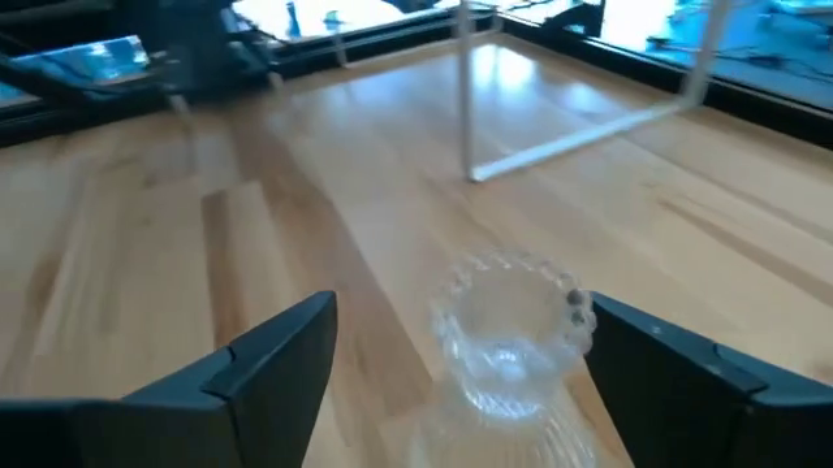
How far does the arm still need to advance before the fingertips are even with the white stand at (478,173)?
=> 8.0 in
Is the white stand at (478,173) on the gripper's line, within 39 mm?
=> Yep
